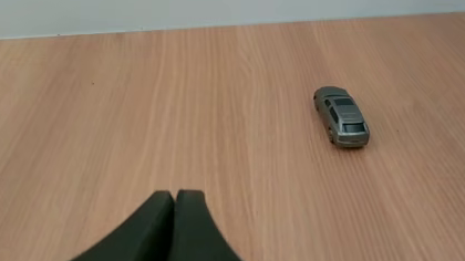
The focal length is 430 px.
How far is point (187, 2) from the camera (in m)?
0.473
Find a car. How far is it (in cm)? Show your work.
Position in the image: (343, 116)
Opposite edges: (325, 125), (358, 108)
Size in pixels = sqrt((358 - 325)^2 + (125 - 108)^2) = 37 px
True size ≈ 2.8 cm
Depth = focal length * true size / size in pixels = 430 * 2.8 / 37 = 32.5 cm
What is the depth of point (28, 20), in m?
0.479
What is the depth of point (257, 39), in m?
0.459
